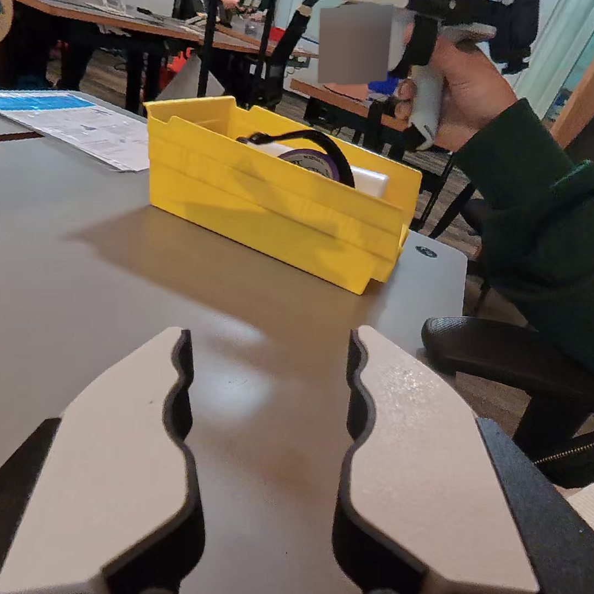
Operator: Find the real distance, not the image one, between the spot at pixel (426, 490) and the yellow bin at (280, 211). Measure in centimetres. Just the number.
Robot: 41.8
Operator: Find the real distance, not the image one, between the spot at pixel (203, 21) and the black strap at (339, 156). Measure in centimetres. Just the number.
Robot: 372.5
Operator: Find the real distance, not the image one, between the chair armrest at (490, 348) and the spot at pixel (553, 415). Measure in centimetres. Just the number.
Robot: 10.3
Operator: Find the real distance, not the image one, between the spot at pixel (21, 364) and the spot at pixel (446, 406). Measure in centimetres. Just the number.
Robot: 26.1
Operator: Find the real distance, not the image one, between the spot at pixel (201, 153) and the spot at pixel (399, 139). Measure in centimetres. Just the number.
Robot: 146.9
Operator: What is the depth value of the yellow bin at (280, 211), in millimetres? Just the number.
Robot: 473
